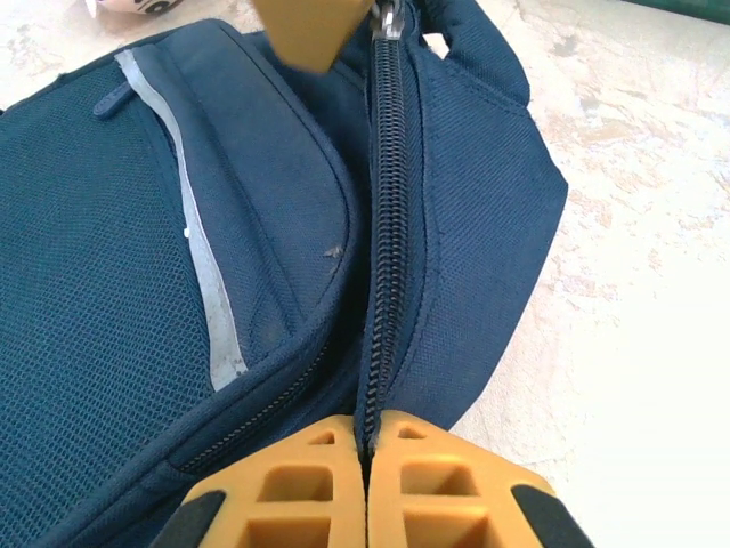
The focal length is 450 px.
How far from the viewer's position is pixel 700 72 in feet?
0.835

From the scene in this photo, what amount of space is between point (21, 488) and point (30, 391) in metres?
0.029

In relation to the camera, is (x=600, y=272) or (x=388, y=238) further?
(x=600, y=272)

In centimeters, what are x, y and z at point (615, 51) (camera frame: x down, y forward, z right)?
(-13.9, 27.7, 15.9)

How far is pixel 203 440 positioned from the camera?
11.2cm

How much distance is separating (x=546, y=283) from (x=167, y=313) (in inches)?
6.38

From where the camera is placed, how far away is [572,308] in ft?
0.652

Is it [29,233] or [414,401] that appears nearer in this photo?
[414,401]

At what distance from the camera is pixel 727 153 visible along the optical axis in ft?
0.735

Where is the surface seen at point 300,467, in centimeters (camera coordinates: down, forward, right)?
(3.1, 7.1, -1.0)

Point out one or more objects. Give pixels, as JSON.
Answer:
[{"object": "silver slider", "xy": [388, 17]}]

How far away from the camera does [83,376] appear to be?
140 millimetres

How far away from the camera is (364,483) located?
0.215ft

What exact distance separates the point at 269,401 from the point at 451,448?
58 millimetres

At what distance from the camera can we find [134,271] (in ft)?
0.516

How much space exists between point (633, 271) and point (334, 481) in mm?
189

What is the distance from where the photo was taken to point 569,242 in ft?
0.708

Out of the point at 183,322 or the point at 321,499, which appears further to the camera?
the point at 183,322
